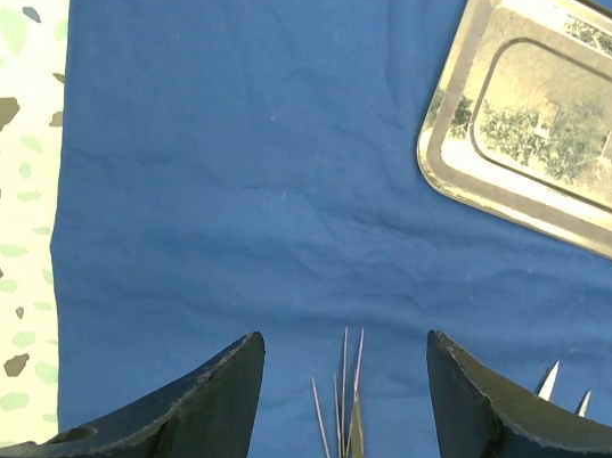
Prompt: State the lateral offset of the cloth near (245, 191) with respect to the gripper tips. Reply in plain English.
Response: 7.7 centimetres to the left, roughly.

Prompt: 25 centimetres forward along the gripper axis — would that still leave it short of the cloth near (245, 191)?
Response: No

